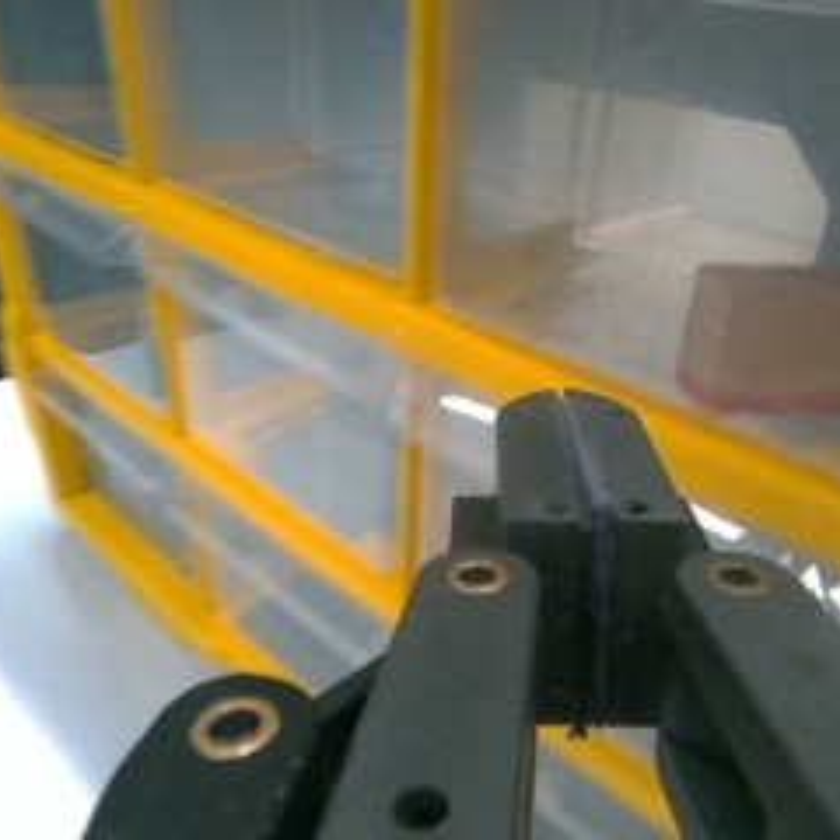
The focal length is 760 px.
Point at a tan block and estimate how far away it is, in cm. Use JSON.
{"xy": [789, 334], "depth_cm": 12.1}
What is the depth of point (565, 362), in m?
0.154
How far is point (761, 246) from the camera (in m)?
0.120
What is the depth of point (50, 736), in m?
0.310
